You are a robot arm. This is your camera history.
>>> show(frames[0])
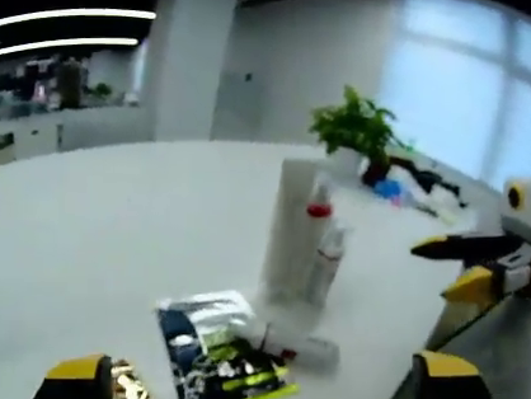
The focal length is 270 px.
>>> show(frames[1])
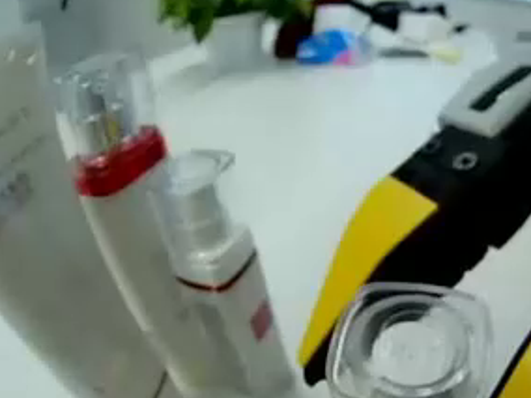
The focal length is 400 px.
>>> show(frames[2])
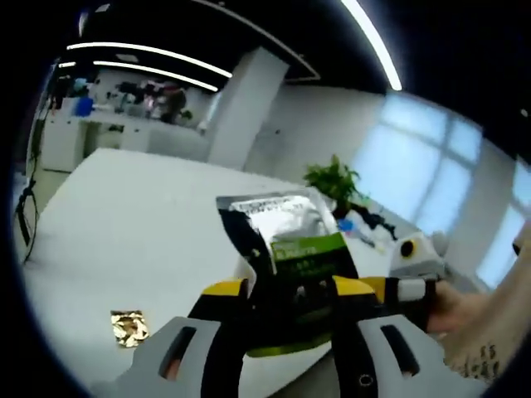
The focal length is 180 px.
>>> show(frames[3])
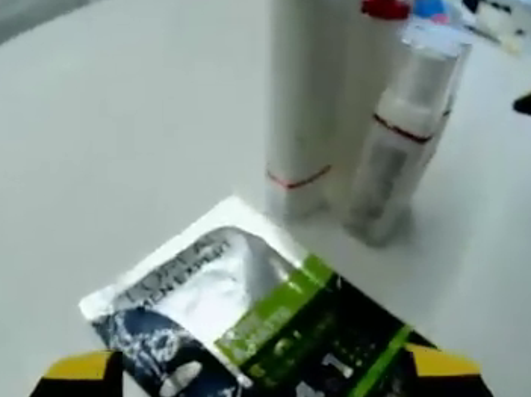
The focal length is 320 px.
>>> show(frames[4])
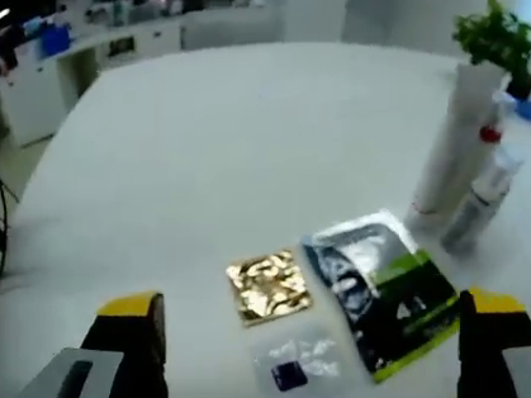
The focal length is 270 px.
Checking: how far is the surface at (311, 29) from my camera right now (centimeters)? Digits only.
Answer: 241
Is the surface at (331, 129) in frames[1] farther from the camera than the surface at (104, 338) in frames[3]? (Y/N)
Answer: Y
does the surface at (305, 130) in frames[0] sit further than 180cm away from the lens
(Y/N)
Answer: Y
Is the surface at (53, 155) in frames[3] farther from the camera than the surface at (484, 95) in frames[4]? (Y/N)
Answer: Y
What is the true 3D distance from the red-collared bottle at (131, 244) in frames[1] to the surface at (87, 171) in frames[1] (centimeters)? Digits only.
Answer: 3
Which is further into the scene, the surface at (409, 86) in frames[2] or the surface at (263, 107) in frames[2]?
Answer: surface at (263, 107) in frames[2]
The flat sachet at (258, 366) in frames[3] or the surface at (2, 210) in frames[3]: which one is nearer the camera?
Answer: flat sachet at (258, 366) in frames[3]
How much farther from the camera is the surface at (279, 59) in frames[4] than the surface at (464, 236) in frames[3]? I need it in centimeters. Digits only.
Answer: 57
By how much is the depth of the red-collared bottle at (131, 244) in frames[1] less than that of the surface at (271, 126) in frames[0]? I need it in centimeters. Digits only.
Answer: 291
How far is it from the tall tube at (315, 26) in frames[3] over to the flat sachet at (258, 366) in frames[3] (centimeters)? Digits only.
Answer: 15
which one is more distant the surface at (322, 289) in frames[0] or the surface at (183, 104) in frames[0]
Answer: surface at (183, 104) in frames[0]
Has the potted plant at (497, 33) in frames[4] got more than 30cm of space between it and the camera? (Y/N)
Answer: Y
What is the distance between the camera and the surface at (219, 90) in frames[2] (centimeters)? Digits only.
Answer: 426
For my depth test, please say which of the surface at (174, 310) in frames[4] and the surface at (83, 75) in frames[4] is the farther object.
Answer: surface at (83, 75) in frames[4]
